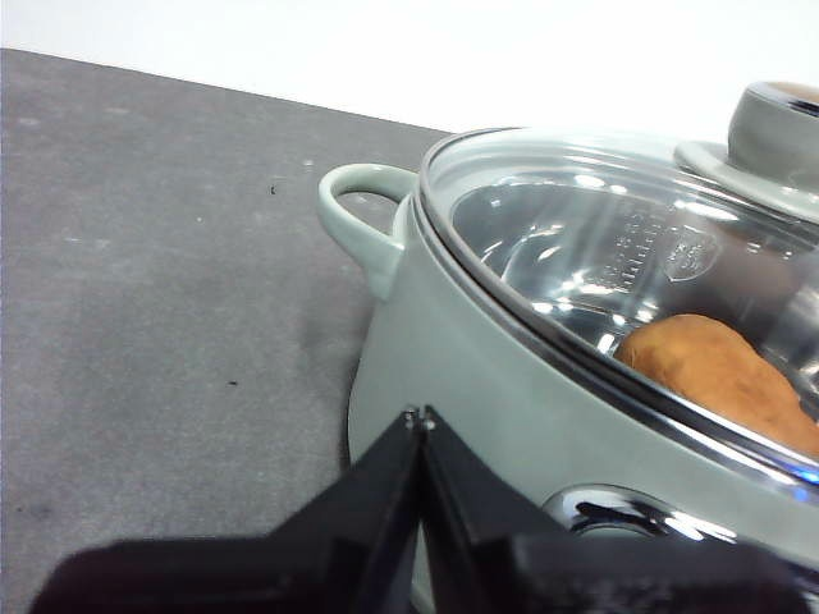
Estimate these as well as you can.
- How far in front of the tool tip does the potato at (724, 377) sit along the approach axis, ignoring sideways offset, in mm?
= 73
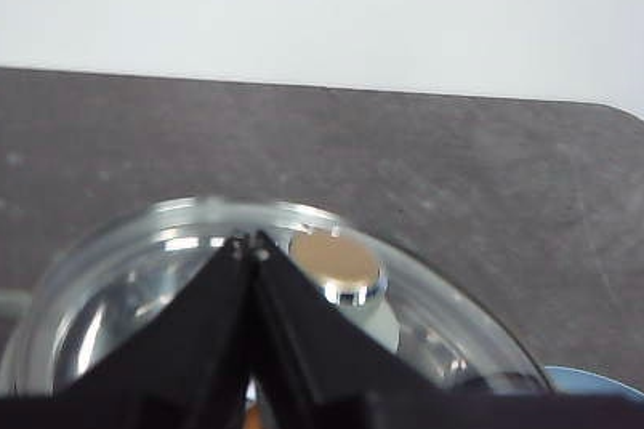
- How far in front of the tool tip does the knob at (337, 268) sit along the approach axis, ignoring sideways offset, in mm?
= 135
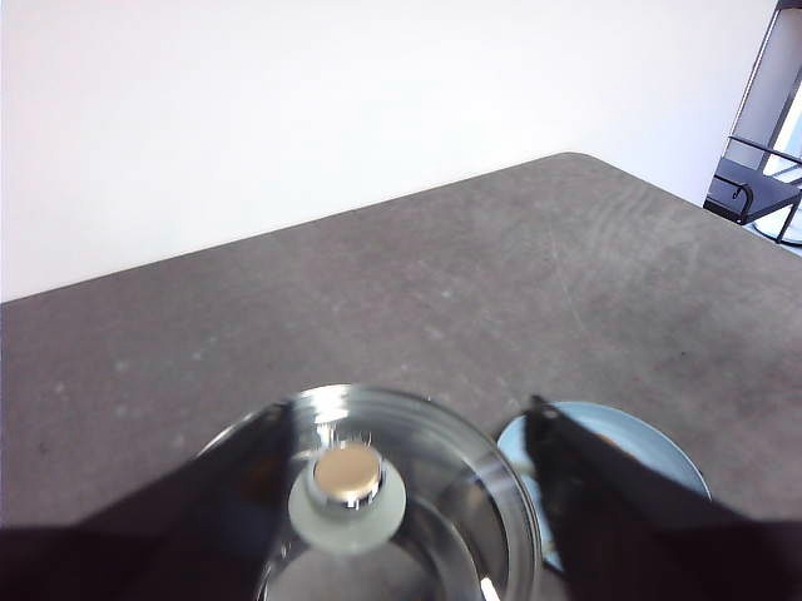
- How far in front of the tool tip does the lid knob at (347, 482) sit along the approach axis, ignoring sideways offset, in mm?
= 147
